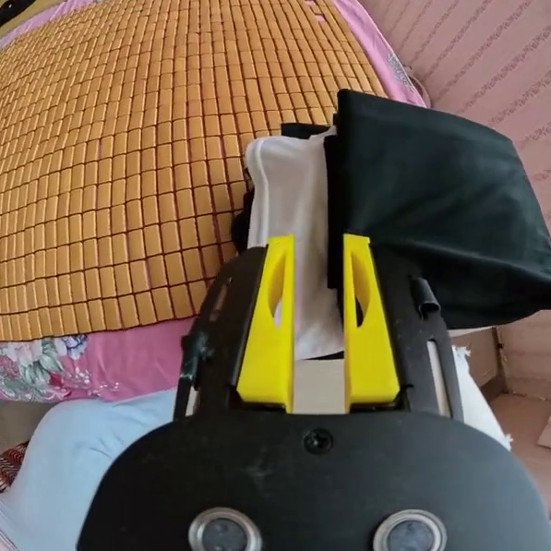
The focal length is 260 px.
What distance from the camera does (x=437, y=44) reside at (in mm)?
777

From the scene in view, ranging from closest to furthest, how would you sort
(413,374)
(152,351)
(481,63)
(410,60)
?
1. (413,374)
2. (152,351)
3. (481,63)
4. (410,60)

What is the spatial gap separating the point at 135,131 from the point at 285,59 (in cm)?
37.4

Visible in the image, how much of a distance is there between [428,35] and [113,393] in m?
1.853

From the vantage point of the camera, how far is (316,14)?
0.488 m

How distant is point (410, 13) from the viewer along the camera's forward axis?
79.9 centimetres

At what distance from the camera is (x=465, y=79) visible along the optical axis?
2.442ft

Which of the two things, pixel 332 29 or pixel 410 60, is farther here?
pixel 410 60

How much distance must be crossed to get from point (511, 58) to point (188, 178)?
49.97 inches

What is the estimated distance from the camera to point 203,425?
5.4 cm

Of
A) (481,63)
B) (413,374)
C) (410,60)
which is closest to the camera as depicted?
(413,374)

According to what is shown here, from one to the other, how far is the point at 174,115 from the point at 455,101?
1.293 meters

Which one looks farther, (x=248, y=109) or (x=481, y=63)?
(x=481, y=63)

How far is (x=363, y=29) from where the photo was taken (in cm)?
48.9

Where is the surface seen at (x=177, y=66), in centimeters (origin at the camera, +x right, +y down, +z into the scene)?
(-24.2, -44.6, 43.6)

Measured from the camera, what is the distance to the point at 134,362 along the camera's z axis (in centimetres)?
40.6

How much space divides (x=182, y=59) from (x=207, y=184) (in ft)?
1.105

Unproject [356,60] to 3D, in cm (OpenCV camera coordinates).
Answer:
(18.8, -53.9, 47.7)

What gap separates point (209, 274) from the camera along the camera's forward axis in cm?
41.7

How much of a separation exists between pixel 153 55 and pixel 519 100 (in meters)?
1.294

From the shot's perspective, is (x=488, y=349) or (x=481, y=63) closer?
(x=481, y=63)

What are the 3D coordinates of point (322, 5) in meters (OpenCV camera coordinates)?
(0.105, -0.805, 0.490)

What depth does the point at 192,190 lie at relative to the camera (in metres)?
0.427
